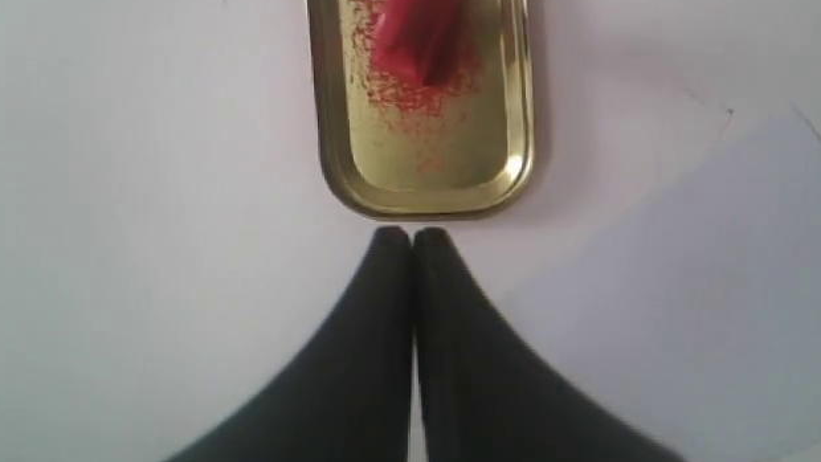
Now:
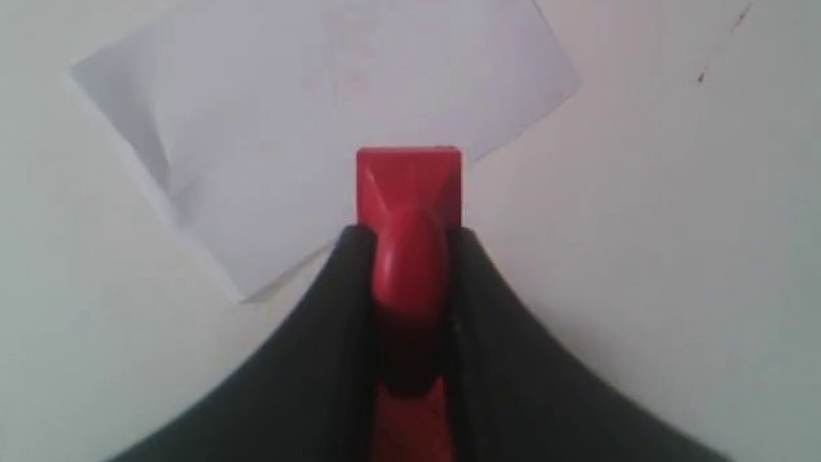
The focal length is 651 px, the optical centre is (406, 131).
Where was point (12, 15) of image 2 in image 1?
hidden
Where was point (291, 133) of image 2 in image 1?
[643, 392]
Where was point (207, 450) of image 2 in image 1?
on the gripper
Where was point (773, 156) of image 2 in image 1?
out of view
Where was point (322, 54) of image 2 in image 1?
[671, 315]
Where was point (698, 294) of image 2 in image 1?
out of view
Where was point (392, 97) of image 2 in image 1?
[749, 358]
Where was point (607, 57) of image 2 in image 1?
out of view
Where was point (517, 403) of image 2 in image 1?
on the gripper
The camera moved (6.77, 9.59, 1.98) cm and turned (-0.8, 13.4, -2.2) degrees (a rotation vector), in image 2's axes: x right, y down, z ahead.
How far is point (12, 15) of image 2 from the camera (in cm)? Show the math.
In image 1: hidden, so can't triangulate
Depth ≈ 23.4 cm
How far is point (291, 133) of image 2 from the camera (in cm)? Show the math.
In image 1: (643, 392)
Lens distortion: small
With the camera's turn undone = (643, 392) rotated by (0.8, -13.4, 2.2) degrees = (471, 374)
Parallax in y = 374 - 133 = 241 px
Pixels from centre = 374 - 131 = 243 px
Depth = (focal length · move down - pixels from centre · move ahead) / parallax = (651 · 9.59 - 243 · 1.98) / 241 = (6243.09 - 481.14) / 241 = 5761.95 / 241 = 23.9 cm
